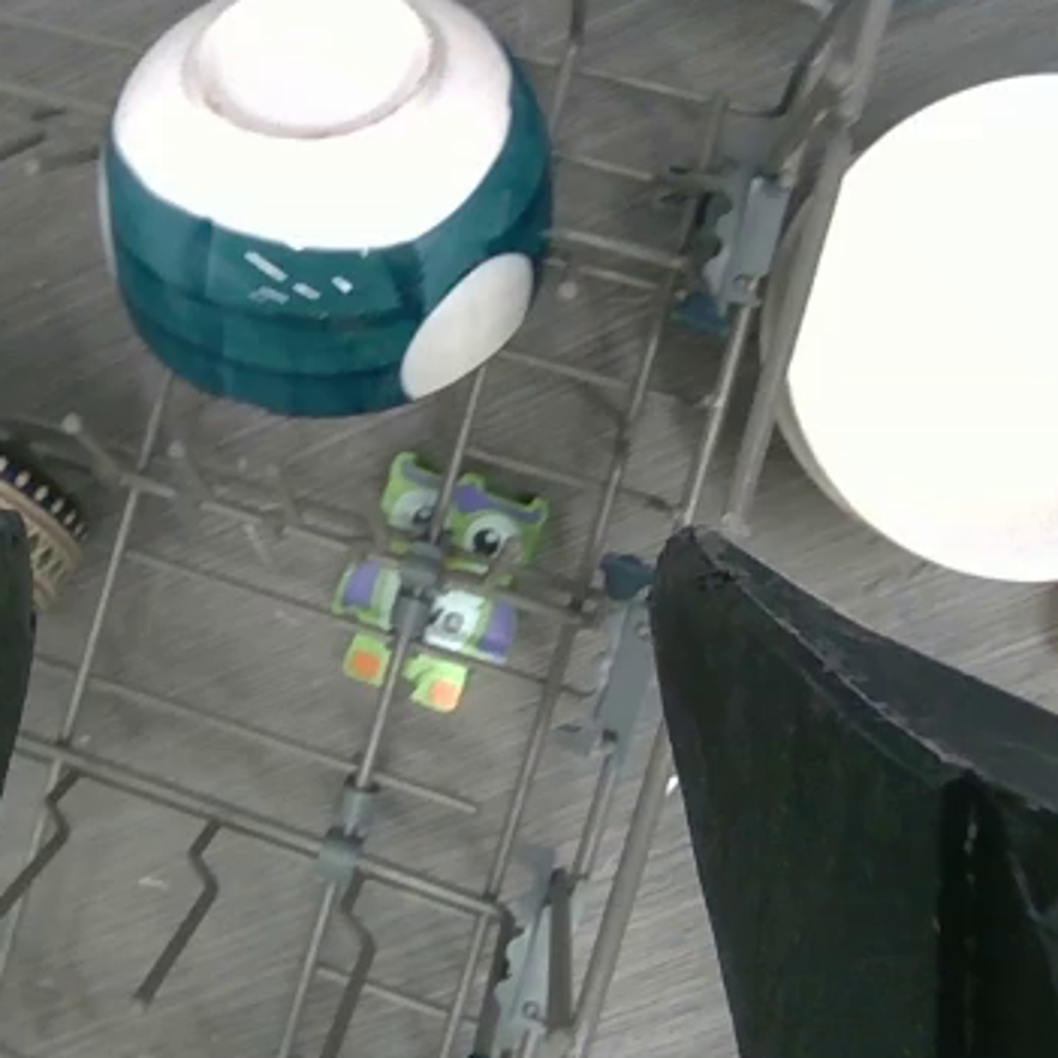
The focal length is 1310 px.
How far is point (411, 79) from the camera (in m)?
0.279
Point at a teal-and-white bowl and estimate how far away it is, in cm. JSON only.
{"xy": [324, 197], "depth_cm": 27.6}
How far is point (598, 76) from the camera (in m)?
0.403
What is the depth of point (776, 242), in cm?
30.1
